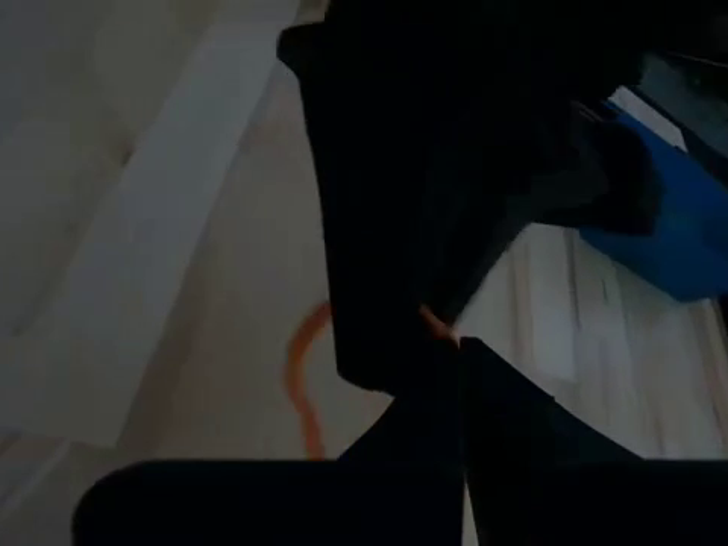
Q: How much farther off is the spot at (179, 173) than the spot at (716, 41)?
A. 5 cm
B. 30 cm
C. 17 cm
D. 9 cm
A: C
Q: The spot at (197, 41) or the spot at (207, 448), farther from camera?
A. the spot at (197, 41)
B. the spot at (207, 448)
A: A
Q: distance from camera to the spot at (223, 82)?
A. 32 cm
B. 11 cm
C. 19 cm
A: A
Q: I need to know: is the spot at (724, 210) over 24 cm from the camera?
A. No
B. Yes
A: B
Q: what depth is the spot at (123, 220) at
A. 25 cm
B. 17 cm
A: A
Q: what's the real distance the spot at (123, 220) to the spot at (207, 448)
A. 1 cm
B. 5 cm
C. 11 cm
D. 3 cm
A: C
